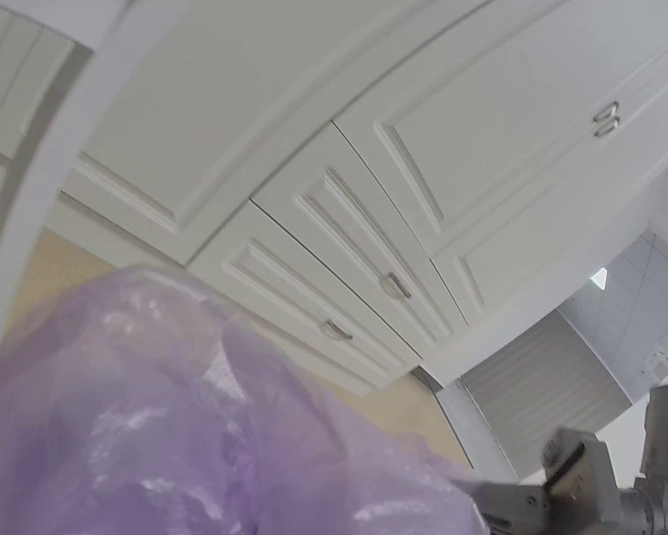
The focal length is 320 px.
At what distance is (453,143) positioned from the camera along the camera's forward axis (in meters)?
0.583

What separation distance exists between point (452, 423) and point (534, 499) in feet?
8.264

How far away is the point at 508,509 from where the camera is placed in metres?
0.124

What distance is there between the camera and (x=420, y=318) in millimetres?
859

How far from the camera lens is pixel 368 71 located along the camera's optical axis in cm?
46.1

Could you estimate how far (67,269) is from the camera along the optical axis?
40.4 cm

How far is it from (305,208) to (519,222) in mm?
556

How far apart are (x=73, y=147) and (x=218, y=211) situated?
0.384 meters

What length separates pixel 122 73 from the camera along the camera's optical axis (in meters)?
0.126

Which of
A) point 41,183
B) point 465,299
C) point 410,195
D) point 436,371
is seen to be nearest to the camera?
point 41,183

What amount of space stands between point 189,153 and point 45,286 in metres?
0.295

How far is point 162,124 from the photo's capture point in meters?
0.406

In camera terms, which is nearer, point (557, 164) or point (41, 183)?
point (41, 183)

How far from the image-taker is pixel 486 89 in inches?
20.96

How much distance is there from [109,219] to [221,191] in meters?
0.195

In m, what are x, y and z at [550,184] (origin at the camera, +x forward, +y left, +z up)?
(0.714, -0.532, 0.219)

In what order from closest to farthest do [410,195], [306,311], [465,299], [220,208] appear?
[220,208], [410,195], [306,311], [465,299]

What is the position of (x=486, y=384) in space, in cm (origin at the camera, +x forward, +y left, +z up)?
(552.3, -298.8, -209.9)

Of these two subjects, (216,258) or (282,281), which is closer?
(216,258)

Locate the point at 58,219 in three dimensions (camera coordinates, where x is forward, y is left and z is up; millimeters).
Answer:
(416, 454, 104)

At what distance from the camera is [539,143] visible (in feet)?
2.078

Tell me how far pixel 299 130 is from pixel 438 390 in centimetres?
246.4

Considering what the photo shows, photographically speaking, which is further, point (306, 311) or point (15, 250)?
point (306, 311)
